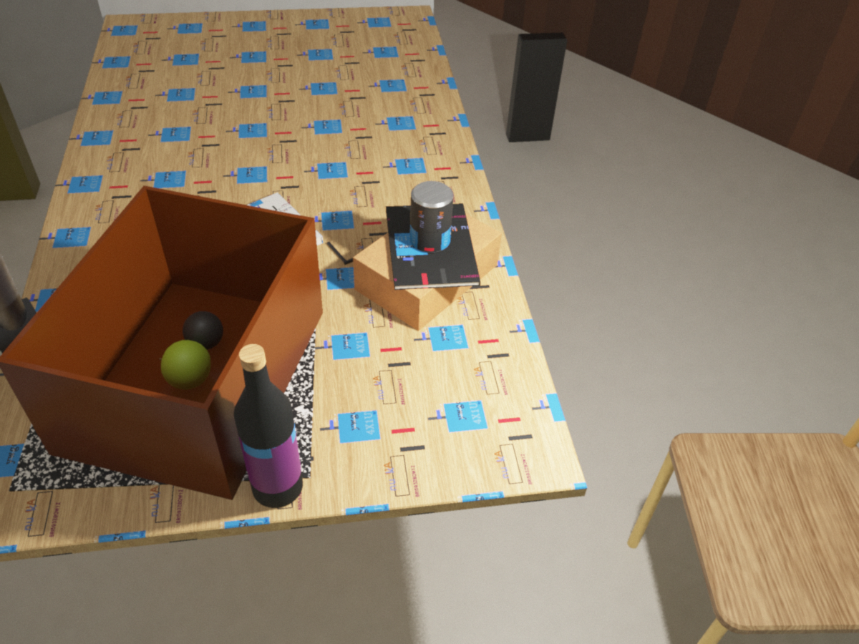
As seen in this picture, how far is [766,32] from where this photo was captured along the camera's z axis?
10.364ft

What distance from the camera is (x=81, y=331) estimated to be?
3.923 ft

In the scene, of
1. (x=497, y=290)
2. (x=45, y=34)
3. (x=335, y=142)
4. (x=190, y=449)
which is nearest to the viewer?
(x=190, y=449)

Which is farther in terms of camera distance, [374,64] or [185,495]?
[374,64]

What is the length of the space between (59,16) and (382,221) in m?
2.270

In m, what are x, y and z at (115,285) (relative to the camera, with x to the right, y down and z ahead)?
(-0.508, -0.060, 1.264)

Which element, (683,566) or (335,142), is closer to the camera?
(335,142)

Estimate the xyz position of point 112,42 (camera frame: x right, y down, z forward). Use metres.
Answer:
(-0.846, -0.744, 2.080)

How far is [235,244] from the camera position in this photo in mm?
1337

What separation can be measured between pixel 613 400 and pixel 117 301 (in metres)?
1.550

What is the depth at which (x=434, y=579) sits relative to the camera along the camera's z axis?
195.5cm

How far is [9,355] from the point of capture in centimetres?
104.4

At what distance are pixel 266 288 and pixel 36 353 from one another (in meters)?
0.409

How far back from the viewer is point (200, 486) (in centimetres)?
114.5

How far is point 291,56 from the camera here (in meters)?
2.062

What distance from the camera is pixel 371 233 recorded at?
1580 millimetres

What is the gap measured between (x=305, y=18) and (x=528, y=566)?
1.616m
